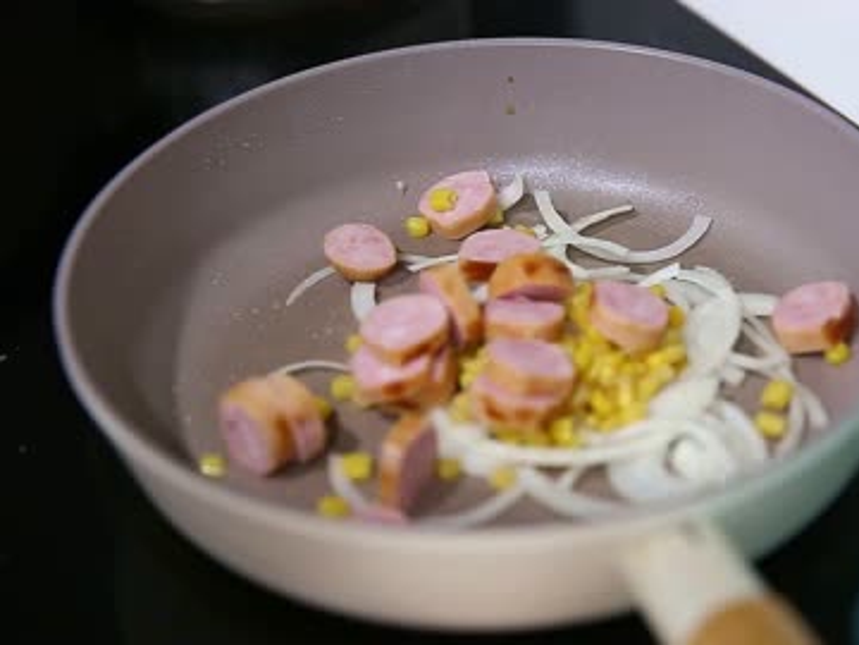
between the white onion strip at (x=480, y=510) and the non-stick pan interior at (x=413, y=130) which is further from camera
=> the non-stick pan interior
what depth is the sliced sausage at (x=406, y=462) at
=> 59 centimeters
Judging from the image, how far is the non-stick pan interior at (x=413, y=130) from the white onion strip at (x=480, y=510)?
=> 17 centimeters
